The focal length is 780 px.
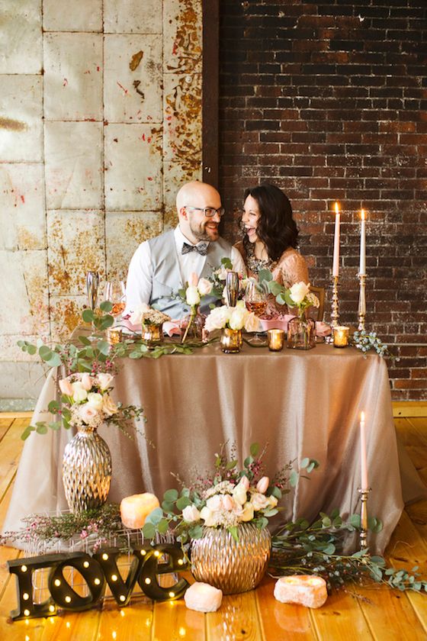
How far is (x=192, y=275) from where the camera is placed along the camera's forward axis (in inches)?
120

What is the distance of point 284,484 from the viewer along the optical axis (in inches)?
120

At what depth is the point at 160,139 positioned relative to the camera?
4.88 meters

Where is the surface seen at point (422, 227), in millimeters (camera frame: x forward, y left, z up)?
(5141, -1378, 610)

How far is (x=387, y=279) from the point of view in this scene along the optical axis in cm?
517

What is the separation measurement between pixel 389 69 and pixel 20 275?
8.87 ft

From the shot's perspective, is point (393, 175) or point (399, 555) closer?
point (399, 555)

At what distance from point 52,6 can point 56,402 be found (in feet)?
9.67

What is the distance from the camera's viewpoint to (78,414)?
2.73 m

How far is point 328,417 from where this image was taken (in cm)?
300

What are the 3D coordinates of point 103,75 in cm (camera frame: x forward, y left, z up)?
(481, 68, 151)

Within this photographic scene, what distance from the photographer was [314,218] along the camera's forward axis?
5.09 meters

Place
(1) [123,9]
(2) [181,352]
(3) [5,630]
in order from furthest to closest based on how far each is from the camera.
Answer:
(1) [123,9] → (2) [181,352] → (3) [5,630]

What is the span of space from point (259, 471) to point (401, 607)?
0.69 m

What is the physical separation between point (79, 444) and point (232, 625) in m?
0.81

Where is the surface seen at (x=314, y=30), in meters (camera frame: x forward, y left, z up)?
(4.91, -0.64, 1.82)

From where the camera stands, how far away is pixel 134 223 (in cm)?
495

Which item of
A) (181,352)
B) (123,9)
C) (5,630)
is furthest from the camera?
(123,9)

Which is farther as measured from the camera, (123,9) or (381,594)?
(123,9)

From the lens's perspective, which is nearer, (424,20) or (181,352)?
(181,352)

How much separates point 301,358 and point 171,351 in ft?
1.64

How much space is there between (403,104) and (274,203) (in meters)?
1.57

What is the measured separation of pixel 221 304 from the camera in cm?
397
